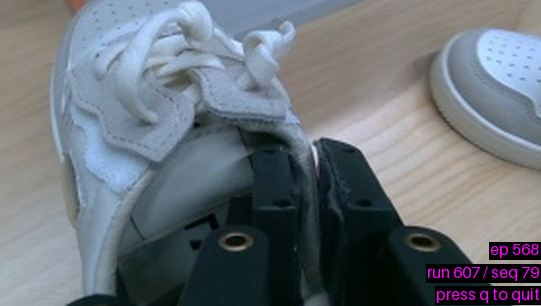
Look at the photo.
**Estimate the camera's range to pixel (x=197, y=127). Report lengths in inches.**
The depth is 3.9 in.

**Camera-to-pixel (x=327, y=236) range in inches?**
The camera is 3.6 in from pixel (x=327, y=236).

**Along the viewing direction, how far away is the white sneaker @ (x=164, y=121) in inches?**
Its depth is about 3.7 in.

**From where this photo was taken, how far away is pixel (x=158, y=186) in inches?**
Pixel (x=158, y=186) sits about 3.8 in away.

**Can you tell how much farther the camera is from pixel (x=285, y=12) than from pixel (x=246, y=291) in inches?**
Roughly 7.6 in farther from the camera.

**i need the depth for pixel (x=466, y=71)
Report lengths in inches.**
That's 8.5 in.

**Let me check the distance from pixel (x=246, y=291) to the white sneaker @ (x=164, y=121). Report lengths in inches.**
Around 1.9 in, point to point.

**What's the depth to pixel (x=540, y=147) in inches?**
Depth: 8.2 in.

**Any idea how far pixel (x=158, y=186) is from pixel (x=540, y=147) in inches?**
Roughly 7.7 in in a straight line.

